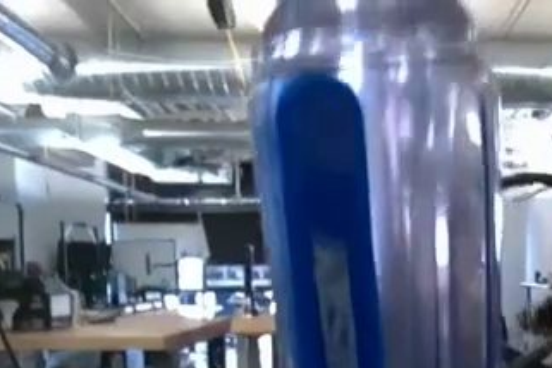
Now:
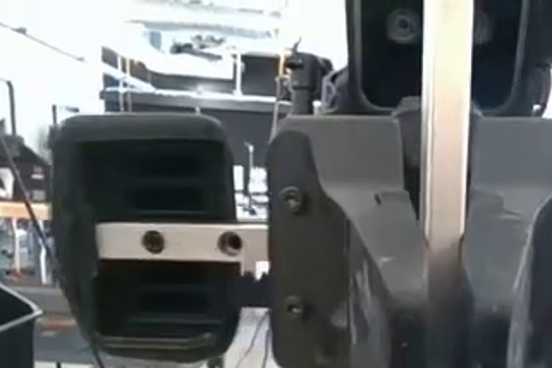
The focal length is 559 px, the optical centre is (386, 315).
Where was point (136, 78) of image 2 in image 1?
[141, 190]
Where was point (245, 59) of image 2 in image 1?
[243, 166]
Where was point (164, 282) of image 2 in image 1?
moved
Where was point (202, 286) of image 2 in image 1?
moved
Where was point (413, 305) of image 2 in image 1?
moved
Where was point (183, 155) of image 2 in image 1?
moved
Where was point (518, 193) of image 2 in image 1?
out of view
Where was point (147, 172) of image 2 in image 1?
out of view
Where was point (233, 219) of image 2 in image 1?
out of view
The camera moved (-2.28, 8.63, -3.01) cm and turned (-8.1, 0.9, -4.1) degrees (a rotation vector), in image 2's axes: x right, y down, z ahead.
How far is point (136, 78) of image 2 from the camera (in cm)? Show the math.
Match in image 1: (141, 190)
Lens distortion: small
Without the rotation = (141, 190) rotated by (8.1, -0.9, 4.1) degrees = (132, 84)
Parallax in y = 84 - 78 = 6 px, too small to triangulate
Depth by eye ≈ 452.2 cm
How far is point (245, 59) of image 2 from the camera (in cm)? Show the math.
Match in image 1: (243, 166)
Lens distortion: small
Without the rotation = (243, 166) rotated by (8.1, -0.9, 4.1) degrees = (241, 66)
Parallax in y = 66 - 59 = 7 px, too small to triangulate
Depth by eye ≈ 450.8 cm
